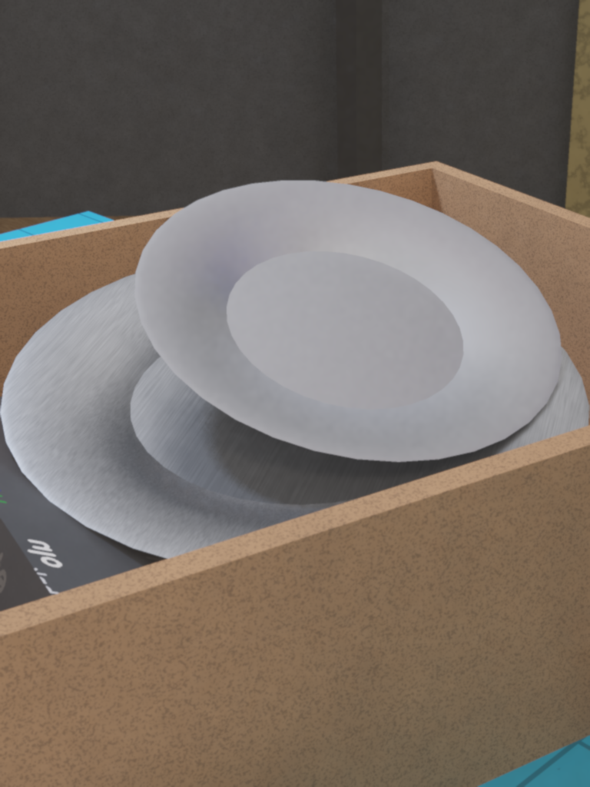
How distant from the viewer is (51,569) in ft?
1.23

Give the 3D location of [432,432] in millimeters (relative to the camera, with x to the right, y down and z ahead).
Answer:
(52, 15, 467)

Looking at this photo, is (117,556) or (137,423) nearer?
(117,556)

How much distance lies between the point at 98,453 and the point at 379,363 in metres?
0.12

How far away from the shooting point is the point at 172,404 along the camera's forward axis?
0.50m

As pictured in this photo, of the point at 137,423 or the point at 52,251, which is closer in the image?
the point at 137,423

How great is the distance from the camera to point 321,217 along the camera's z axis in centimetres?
56.2

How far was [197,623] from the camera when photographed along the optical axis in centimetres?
32.7

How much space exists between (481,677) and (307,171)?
2788mm

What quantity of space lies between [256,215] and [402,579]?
9.47 inches

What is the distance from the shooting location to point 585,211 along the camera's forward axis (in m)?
3.03

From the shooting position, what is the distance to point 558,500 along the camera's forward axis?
38.1cm

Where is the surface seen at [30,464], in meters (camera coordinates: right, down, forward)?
(-0.097, 0.026, 0.447)

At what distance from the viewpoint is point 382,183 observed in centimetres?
65.7

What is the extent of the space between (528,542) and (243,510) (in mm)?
107

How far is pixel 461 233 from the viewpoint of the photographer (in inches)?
22.27

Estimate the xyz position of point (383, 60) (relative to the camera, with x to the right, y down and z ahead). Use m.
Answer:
(0.216, -0.809, 2.977)

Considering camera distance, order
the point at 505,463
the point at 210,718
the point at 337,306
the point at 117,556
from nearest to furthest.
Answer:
the point at 210,718 < the point at 505,463 < the point at 117,556 < the point at 337,306

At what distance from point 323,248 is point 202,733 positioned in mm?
270

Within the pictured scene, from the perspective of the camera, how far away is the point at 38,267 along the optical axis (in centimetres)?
57.9

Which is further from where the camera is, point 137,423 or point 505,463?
point 137,423

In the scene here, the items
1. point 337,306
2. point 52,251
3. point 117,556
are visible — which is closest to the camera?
point 117,556

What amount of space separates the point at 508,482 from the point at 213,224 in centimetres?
22.4
